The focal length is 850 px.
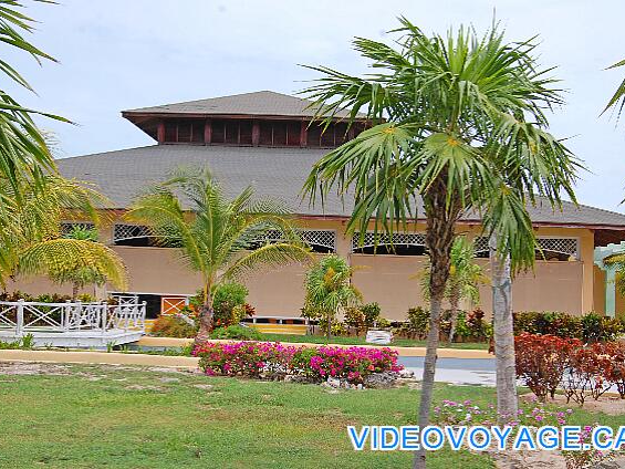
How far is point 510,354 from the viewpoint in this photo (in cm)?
979

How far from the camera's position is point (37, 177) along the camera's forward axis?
6.03m

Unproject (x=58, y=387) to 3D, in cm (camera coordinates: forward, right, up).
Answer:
(1270, -381, -230)

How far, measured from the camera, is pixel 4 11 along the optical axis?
5.75 m

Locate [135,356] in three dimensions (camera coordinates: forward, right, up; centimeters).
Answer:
(1728, -360, -249)

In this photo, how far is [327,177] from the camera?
6.57 m

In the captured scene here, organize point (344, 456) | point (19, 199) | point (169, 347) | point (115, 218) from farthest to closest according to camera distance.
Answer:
1. point (115, 218)
2. point (169, 347)
3. point (344, 456)
4. point (19, 199)

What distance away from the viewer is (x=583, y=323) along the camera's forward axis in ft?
77.9

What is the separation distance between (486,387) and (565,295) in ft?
37.6

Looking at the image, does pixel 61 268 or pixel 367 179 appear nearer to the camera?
pixel 367 179

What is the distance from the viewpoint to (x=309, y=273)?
2375 cm

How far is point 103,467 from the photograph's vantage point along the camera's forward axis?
7.60 metres

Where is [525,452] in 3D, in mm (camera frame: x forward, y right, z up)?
(8637, 2160, -2211)

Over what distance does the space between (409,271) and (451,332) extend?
10.6 ft

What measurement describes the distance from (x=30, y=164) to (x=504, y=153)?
3.69 metres

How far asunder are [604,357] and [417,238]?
12.9 meters

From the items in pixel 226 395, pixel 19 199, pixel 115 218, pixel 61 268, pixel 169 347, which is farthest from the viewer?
pixel 115 218

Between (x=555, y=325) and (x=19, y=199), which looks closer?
(x=19, y=199)

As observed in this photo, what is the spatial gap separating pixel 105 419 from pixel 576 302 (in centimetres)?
1865

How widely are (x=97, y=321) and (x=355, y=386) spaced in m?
7.89

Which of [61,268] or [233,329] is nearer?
[61,268]

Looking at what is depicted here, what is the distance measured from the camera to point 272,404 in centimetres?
1163

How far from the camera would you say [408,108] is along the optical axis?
7.12 metres
